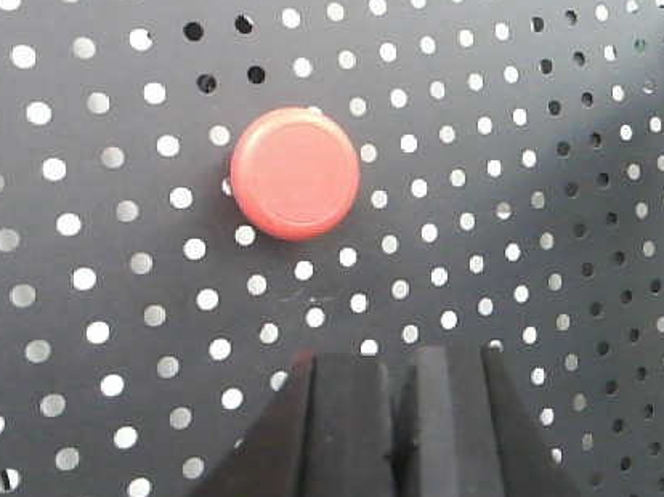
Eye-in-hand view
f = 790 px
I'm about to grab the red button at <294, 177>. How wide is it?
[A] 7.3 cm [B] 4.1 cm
B
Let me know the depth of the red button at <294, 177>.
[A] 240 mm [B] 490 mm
A
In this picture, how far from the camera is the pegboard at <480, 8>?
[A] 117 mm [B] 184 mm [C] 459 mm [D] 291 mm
D
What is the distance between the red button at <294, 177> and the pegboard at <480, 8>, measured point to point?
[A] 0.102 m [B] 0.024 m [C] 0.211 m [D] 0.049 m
A
